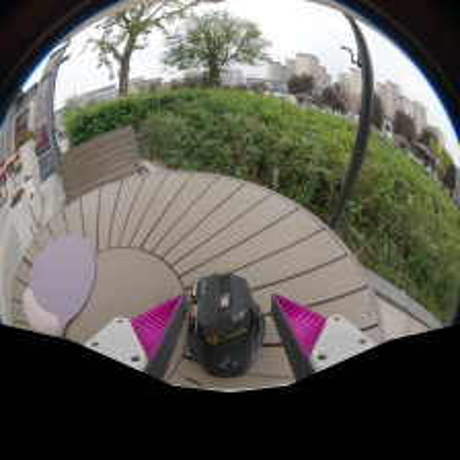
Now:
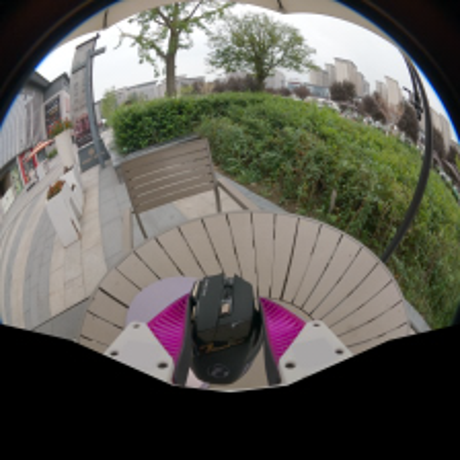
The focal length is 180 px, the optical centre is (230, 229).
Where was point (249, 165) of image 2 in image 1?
[191, 155]
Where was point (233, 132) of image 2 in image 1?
[174, 124]
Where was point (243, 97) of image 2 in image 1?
[191, 92]
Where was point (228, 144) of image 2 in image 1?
[170, 137]
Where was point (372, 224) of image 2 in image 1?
[322, 199]
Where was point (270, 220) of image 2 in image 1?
[160, 179]
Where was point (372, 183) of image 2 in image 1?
[316, 155]
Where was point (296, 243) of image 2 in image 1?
[180, 193]
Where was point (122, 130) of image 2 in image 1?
[74, 134]
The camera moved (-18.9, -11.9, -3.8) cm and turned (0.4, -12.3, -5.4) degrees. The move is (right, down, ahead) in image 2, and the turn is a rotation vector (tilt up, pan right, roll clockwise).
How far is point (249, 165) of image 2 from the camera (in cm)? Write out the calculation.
In image 1: (191, 155)
Lens distortion: too large to triangulate
Depth ≈ 213.4 cm
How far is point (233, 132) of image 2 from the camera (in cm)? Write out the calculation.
In image 1: (174, 124)
Lens distortion: too large to triangulate
Depth ≈ 210.3 cm
